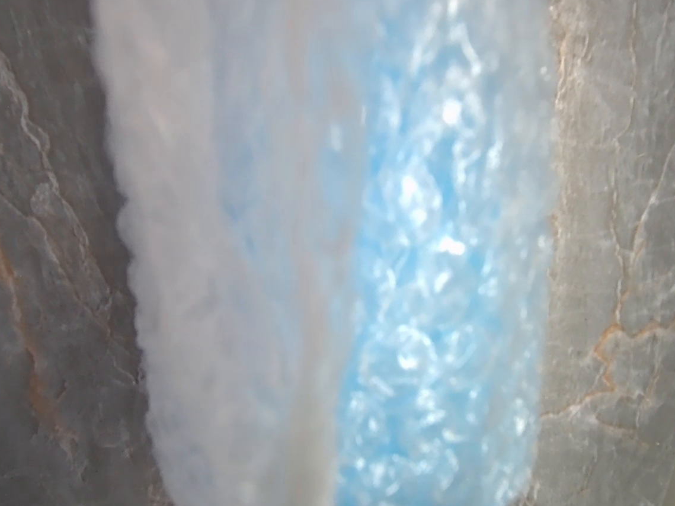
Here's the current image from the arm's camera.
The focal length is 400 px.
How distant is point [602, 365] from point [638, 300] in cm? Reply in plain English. Looks like 2.6 cm.
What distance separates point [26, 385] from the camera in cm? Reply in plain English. That's 14.6 cm.
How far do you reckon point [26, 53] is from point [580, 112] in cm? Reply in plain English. About 17.3 cm apart.
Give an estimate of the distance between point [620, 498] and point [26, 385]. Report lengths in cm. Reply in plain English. ~23.1 cm
